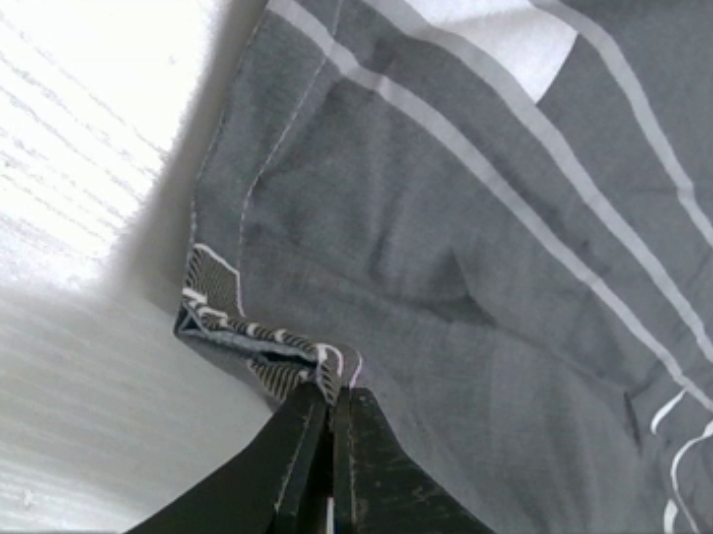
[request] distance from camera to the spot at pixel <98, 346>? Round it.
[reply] Roughly 7 inches.
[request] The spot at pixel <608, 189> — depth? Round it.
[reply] 11 inches from the camera.
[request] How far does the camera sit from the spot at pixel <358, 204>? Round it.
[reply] It's roughly 8 inches from the lens.
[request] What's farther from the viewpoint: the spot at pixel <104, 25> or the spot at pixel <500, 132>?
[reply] My answer is the spot at pixel <500, 132>.
